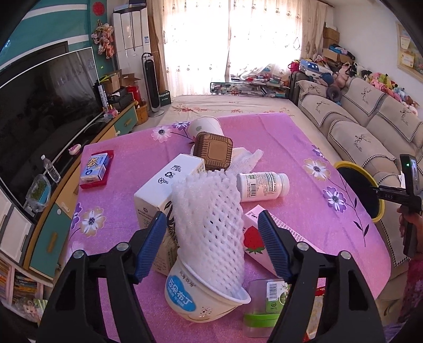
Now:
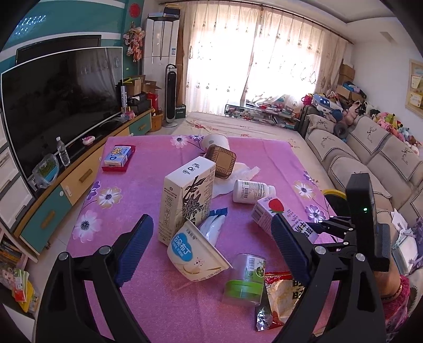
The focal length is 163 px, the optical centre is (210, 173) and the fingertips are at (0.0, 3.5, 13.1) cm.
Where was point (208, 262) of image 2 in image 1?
[217, 308]
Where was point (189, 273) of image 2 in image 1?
[197, 320]
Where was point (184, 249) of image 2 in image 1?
[184, 298]
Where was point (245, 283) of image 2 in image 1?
[269, 317]
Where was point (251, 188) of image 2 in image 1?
[259, 183]
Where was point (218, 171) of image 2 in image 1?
[213, 166]
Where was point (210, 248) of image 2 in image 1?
[214, 295]
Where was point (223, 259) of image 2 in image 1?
[233, 301]
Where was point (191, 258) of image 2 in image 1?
[195, 308]
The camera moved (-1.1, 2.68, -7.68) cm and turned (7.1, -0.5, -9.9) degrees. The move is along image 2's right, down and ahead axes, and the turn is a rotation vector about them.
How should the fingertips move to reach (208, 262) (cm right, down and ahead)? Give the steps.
Same point in image 1: (217, 308)
Lens distortion: too large to triangulate
Estimated depth ≈ 16.5 cm
Right of the camera ≈ -0.1 cm
Down from the camera ≈ 10.1 cm
Offset = (right, down, depth) - fingertips = (-0.1, 10.1, 16.5) - (0.0, 3.5, 13.1) = (-0.1, 6.6, 3.4) cm
Would the fingertips close on that exact spot? no
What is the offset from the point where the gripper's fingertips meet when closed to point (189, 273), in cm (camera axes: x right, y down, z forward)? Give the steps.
Same point in image 1: (197, 320)
Lens distortion: too large to triangulate
Estimated depth ≈ 16.4 cm
Right of the camera ≈ -2.4 cm
Down from the camera ≈ 11.7 cm
Offset = (right, down, depth) - fingertips = (-2.4, 11.7, 16.4) - (0.0, 3.5, 13.1) = (-2.4, 8.2, 3.3) cm
Would the fingertips close on that exact spot? no
